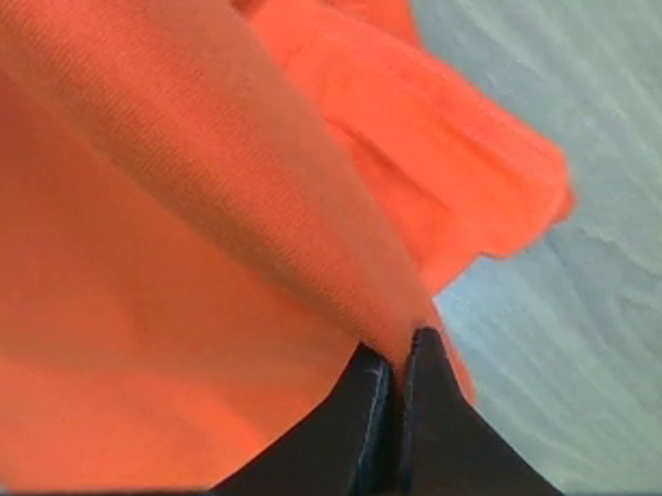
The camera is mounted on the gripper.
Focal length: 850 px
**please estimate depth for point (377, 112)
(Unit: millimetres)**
That's 264 mm.

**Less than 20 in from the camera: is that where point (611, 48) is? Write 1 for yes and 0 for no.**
1

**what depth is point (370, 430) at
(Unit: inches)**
Somewhere near 3.9 in.

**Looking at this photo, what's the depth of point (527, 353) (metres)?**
Estimated at 0.304 m.

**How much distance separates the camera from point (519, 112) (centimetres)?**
Roughly 28.8 cm from the viewpoint.

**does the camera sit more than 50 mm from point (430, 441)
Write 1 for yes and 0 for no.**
1

